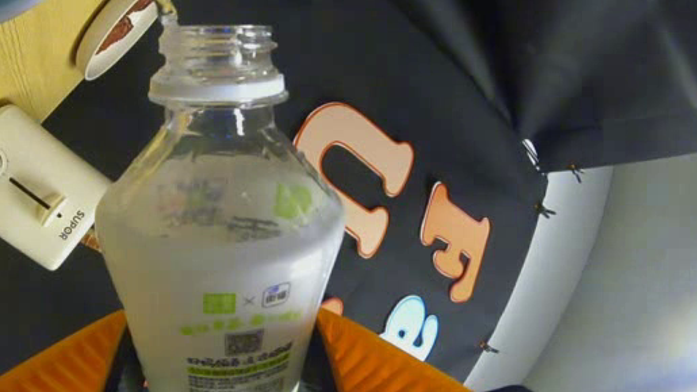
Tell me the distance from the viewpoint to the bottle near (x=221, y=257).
80 mm
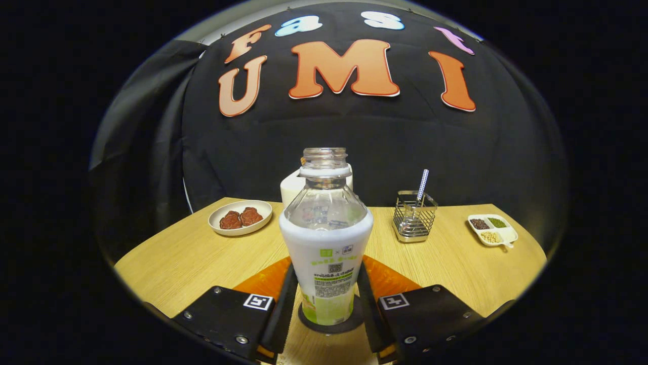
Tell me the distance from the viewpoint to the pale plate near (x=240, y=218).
387 mm
